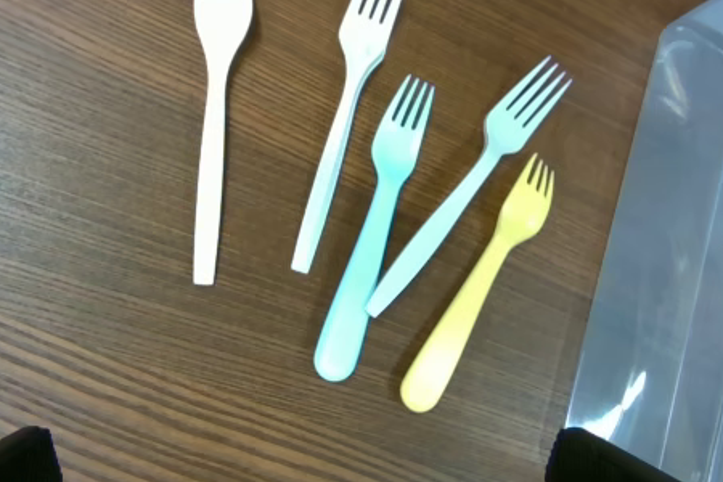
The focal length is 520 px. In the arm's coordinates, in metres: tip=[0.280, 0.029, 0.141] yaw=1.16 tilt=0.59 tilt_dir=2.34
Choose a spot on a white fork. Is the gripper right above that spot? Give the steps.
White fork: pixel (227, 36)
Spot straight below the gripper: (224, 364)
Offset right in the picture: about -0.003 m
Offset up in the picture: about 0.157 m
Picture right, in the arm's axes = (cos(yaw), sin(yaw)) = (cos(1.16), sin(1.16)) = (0.399, 0.917)
Picture up, in the arm's axes = (-sin(yaw), cos(yaw)) = (-0.917, 0.399)
Move = offset right * picture right + offset up * picture up = -0.003 * (0.399, 0.917) + 0.157 * (-0.917, 0.399) = (-0.145, 0.060) m
New position = tip + move = (0.280, 0.029) + (-0.145, 0.060) = (0.135, 0.089) m
Length of the move = sqrt((-0.145)^2 + 0.060^2) = 0.157 m
Lined up (within 0.02 m)? 0.157 >= 0.02, so no
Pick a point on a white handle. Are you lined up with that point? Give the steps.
White handle: pixel (437, 227)
Spot straight below the gripper: (224, 364)
Offset right in the picture: about 0.109 m
Offset up in the picture: about 0.070 m
Picture right, in the arm's axes = (cos(yaw), sin(yaw)) = (cos(1.16), sin(1.16)) = (0.399, 0.917)
Picture up, in the arm's axes = (-sin(yaw), cos(yaw)) = (-0.917, 0.399)
Move = offset right * picture right + offset up * picture up = 0.109 * (0.399, 0.917) + 0.070 * (-0.917, 0.399) = (-0.021, 0.128) m
New position = tip + move = (0.280, 0.029) + (-0.021, 0.128) = (0.259, 0.157) m
Length of the move = sqrt((-0.021)^2 + 0.128^2) = 0.130 m
Lined up (within 0.02 m)? 0.130 >= 0.02, so no
